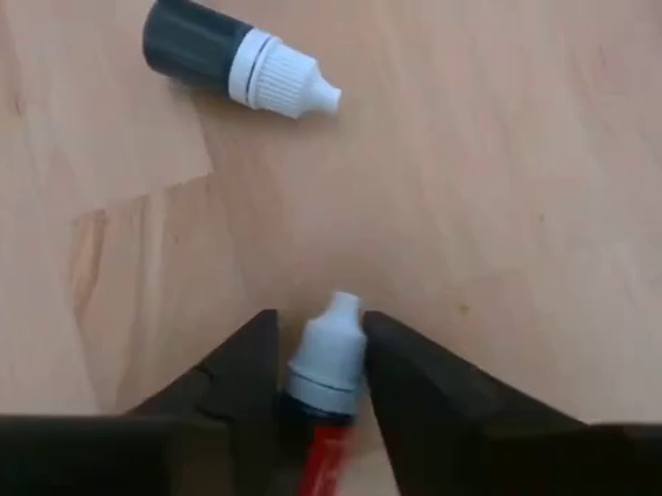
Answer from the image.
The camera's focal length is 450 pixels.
So how far away from us is point column 206, row 171 in this picture (cm)? Just the number.
9.2
Going by depth from the camera, is point column 413, row 174 the nearer one relative to point column 595, row 469?
Nope
How far into the scene is point column 421, row 419, counting from the camera (cm)? Just the number.
7.3
camera to point column 523, row 241 distance pls
Use cm. Just the number.
9.3
I'd like the distance from the camera to point column 112, row 303. Use cm. Just the number.
8.9
does point column 655, row 106 exceed 5 centimeters in distance from the camera
Yep
